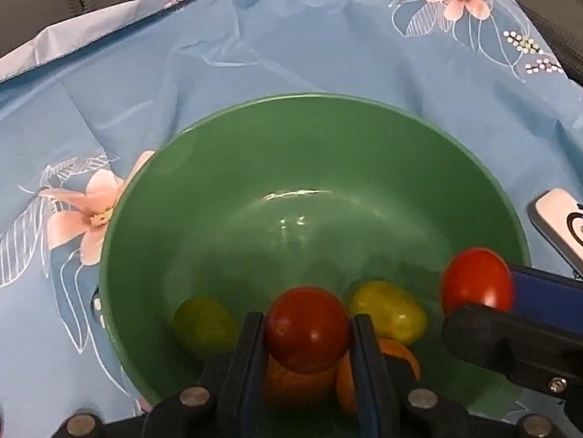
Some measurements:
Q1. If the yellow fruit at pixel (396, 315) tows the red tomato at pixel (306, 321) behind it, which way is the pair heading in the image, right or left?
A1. Right.

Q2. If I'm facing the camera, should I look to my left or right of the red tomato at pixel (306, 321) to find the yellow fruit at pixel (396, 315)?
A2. Left.

